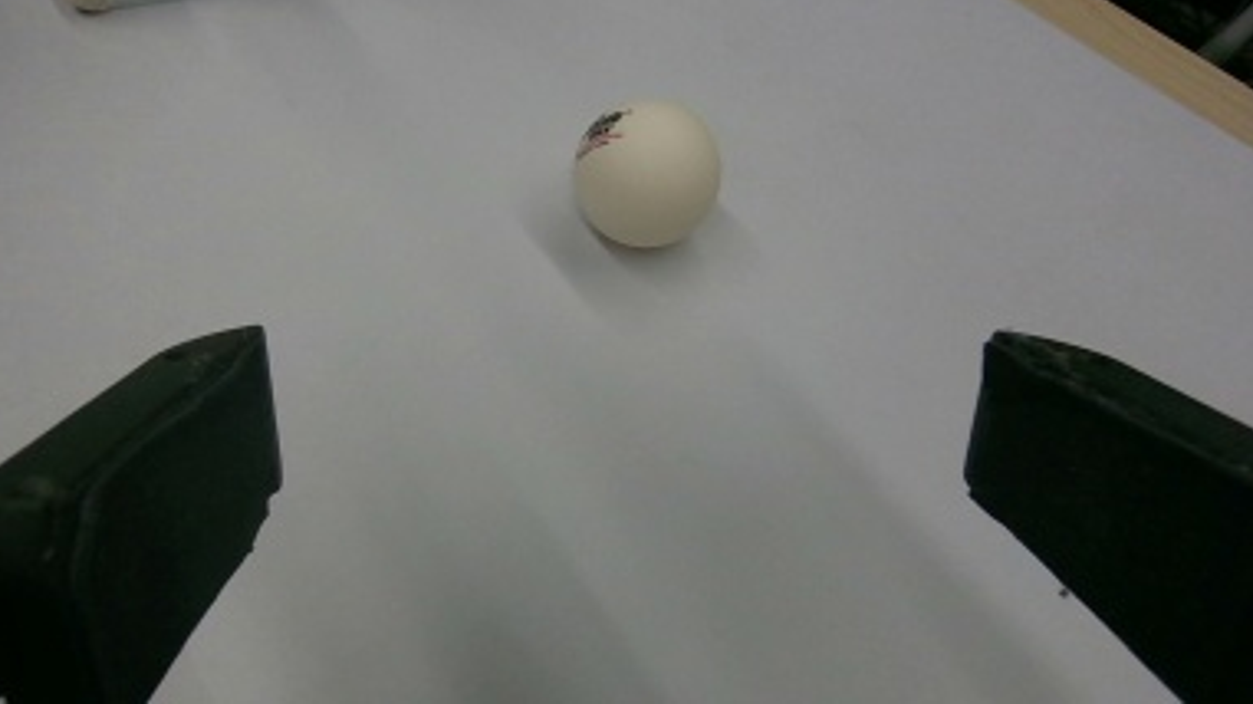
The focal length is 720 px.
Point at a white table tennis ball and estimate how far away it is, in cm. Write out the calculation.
Position in the image: (646, 169)
Opposite edges: (573, 174), (718, 174)
Size in the image = 718 - 573 = 145 px
Actual size: about 3.7 cm
Depth = focal length * actual size / size in the image = 720 * 3.7 / 145 = 18.4 cm
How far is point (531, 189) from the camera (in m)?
0.212
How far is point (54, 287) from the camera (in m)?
0.175
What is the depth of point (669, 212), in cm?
18.3
